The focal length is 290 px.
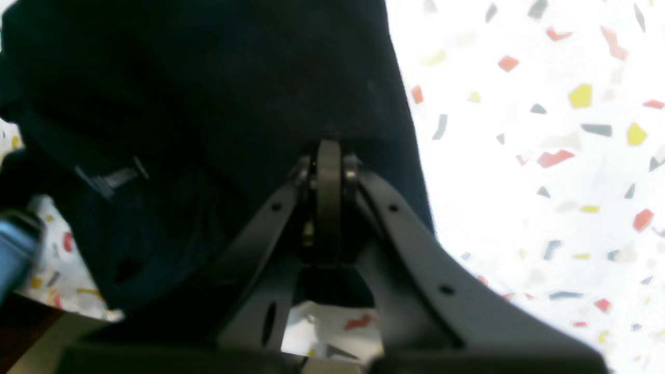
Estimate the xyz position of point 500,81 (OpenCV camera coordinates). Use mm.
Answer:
(86, -54, 146)

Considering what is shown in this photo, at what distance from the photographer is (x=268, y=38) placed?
0.143m

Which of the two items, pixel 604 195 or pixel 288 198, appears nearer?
pixel 288 198

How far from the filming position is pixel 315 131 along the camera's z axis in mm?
154

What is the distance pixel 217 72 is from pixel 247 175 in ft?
0.191

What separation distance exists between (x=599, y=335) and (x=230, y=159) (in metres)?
0.260

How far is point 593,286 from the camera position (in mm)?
172

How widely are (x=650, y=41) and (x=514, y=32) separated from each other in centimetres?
6.1

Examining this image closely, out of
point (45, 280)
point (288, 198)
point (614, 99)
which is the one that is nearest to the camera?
point (288, 198)

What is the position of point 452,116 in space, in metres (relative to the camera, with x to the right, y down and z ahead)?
(0.065, -0.038, 0.155)

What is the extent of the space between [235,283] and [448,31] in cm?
15.0

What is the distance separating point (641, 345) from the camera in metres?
0.178

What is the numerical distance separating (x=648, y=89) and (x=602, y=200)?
0.059 metres

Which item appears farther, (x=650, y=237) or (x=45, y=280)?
(x=45, y=280)

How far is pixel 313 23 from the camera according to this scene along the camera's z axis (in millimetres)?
139

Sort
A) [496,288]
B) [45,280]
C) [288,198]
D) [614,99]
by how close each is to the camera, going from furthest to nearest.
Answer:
1. [45,280]
2. [496,288]
3. [614,99]
4. [288,198]

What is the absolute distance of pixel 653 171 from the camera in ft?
0.481

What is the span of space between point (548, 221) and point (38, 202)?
365 mm

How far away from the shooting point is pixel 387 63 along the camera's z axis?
142 millimetres

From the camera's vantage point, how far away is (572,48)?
0.445 feet

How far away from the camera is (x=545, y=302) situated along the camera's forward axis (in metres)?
0.180

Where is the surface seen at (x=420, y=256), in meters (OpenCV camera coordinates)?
(0.020, 0.016, 0.066)
